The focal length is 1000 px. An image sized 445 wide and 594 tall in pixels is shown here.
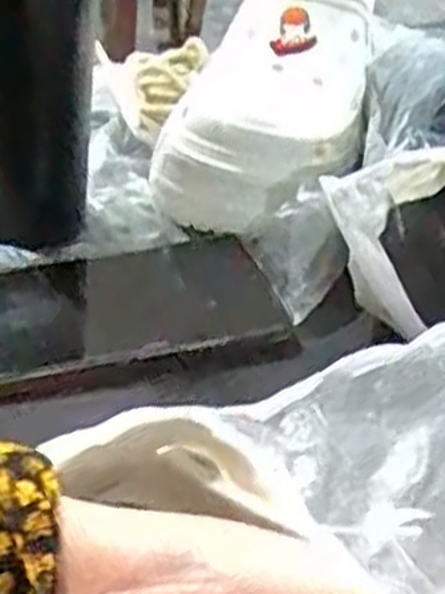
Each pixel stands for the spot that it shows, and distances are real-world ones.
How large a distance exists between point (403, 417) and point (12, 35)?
0.25 metres

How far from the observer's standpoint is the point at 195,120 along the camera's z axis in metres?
0.53

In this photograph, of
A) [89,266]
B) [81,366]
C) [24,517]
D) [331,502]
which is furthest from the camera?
[89,266]

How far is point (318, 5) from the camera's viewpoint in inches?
22.47

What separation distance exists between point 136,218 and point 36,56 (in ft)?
0.38

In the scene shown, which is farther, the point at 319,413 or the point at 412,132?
the point at 412,132

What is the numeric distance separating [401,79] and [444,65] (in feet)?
0.08

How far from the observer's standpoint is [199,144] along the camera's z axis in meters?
0.53

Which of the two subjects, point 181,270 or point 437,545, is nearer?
point 437,545

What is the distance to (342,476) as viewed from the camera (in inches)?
16.31

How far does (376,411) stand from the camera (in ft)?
1.40

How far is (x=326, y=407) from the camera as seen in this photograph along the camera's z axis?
0.43 m

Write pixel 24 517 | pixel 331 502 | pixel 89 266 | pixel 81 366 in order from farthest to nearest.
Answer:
pixel 89 266 → pixel 81 366 → pixel 331 502 → pixel 24 517

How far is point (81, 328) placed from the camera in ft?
1.67

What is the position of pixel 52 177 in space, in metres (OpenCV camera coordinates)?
(-0.092, -0.065, 0.543)

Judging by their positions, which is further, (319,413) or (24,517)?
(319,413)

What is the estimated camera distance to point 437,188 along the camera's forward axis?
484 millimetres

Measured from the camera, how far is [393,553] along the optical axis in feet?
1.32

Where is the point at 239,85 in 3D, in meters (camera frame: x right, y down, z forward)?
(0.009, -0.112, 0.544)

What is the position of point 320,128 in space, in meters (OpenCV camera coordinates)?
(0.052, -0.089, 0.549)

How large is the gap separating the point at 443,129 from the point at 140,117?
0.663ft

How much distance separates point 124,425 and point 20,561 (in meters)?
0.08

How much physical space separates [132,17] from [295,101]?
87.53 inches
